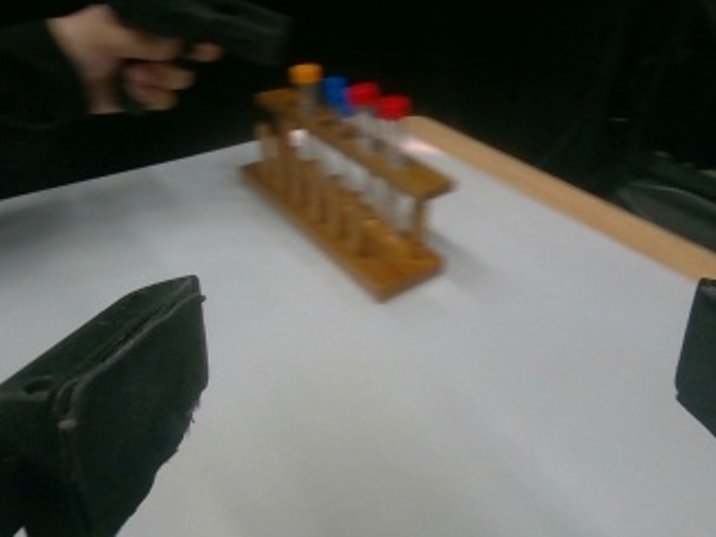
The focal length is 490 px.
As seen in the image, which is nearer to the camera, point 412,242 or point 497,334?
point 497,334

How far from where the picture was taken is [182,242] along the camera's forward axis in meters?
0.429

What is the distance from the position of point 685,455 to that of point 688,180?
2014 millimetres

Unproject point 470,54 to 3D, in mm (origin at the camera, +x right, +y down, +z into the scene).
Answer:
(348, -656, 1467)

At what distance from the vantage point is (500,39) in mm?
1408

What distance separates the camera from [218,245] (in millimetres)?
427

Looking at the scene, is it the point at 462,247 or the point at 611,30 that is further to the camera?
the point at 611,30

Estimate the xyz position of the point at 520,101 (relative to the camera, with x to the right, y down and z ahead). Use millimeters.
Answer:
(510, -523, 1490)

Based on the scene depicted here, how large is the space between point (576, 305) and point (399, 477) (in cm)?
20.1

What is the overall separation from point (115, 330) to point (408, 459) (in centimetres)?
22.9

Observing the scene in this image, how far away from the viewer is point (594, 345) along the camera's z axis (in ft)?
1.102

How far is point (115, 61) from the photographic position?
0.389m

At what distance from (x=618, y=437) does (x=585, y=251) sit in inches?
7.66

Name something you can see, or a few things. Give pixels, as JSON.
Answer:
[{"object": "distant rack", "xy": [347, 191]}]

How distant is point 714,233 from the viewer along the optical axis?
1.580m

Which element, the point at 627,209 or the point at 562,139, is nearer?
the point at 562,139

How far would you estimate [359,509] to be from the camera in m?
0.247

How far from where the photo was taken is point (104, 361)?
6.3 centimetres
